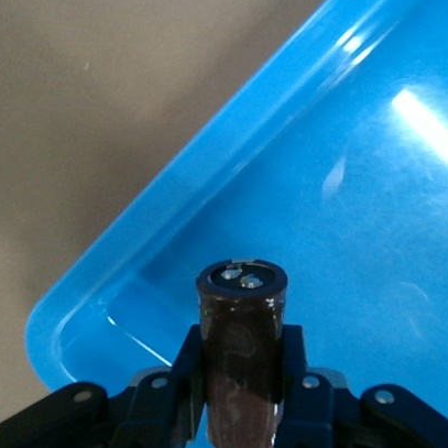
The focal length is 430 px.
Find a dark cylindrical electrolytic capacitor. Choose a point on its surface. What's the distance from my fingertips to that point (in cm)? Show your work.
Where the fingertips would meet: at (245, 365), depth ≈ 16.4 cm
Dark cylindrical electrolytic capacitor: at (242, 292), depth ≈ 13.3 cm
Forward = object depth - fingertip depth = 13.3 - 16.4 = -3.1 cm
Right of the fingertips ≈ 0.1 cm
Down from the fingertips ≈ -3.5 cm
Straight-line distance = √(forward² + right² + down²) = √((-3.1)² + 0.1² + (-3.5)²) = 4.7 cm
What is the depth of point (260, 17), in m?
0.155
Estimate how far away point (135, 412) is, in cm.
10.1
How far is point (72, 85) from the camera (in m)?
0.163
